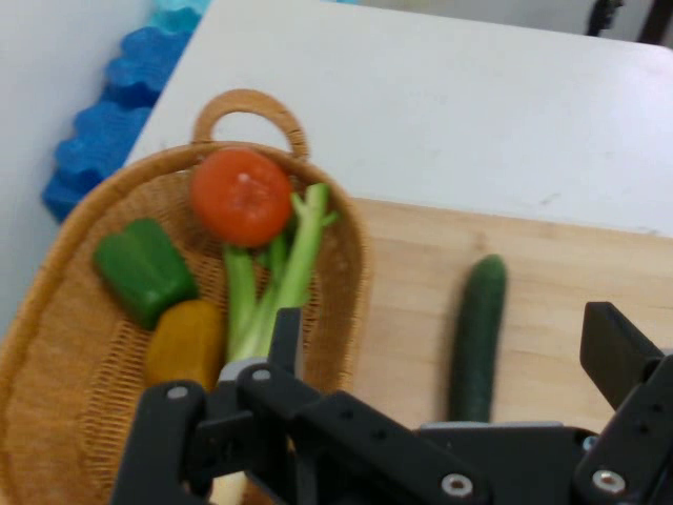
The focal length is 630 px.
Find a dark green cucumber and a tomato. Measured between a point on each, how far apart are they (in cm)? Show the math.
Dark green cucumber: at (480, 316), depth ~ 53.0 cm
Tomato: at (242, 192), depth ~ 53.4 cm
Difference in the image plane ~ 22.4 cm
Depth difference = 53.4 - 53.0 = 0.4 cm
Distance = sqrt(difference in the image plane**2 + depth difference**2) = sqrt(22.4**2 + 0.4**2) = 22.4 cm
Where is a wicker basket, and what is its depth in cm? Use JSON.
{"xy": [74, 352], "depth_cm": 53.7}
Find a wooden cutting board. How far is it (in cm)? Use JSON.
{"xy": [564, 267], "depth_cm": 59.5}
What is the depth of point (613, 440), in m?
0.105
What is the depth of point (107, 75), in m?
0.871
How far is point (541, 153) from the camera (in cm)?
69.6
